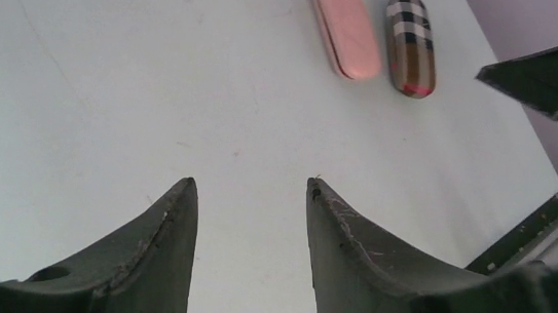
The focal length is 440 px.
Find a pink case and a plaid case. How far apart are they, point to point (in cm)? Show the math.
Pink case: at (339, 7), depth ≈ 56.6 cm
Plaid case: at (409, 31), depth ≈ 60.6 cm
Offset across the image ≈ 10.6 cm
Depth offset = 60.6 − 56.6 = 4.0 cm
Straight-line distance = √(offset across the image² + depth offset²) = √(10.6² + 4.0²) = 11.3 cm
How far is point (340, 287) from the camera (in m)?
0.09
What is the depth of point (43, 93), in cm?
41.2
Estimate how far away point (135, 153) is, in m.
0.43
